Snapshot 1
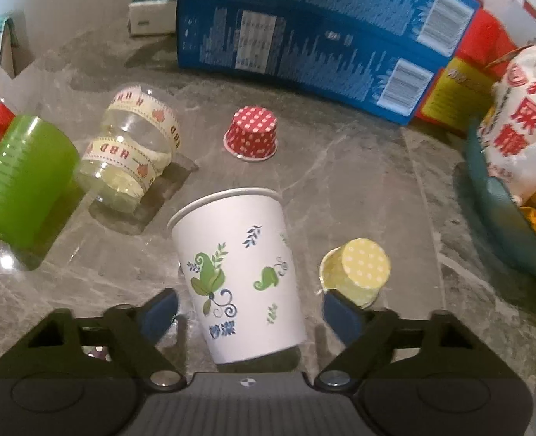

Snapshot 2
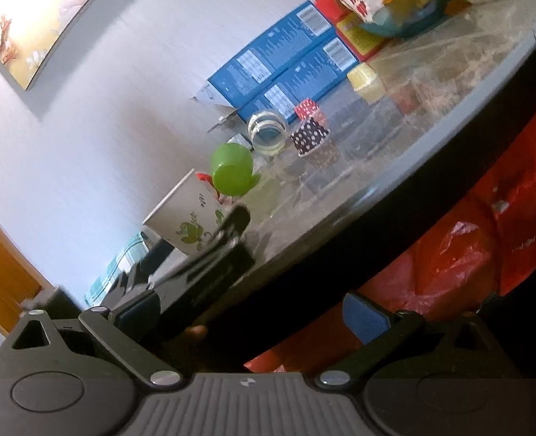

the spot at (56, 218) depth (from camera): 947 mm
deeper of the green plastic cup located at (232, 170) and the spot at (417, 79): The green plastic cup located at (232, 170)
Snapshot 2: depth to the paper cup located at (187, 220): 228 mm
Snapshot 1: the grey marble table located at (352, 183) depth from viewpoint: 250 mm
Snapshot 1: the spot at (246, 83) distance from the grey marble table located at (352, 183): 169 mm
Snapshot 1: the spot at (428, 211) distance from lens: 252 mm
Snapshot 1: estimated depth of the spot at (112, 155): 156 mm
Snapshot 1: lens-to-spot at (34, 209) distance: 144 mm
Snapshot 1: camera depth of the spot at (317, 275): 195 mm
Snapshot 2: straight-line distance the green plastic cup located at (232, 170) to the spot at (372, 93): 213 mm
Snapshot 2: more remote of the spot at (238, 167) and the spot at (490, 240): The spot at (238, 167)
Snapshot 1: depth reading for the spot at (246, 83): 309 mm
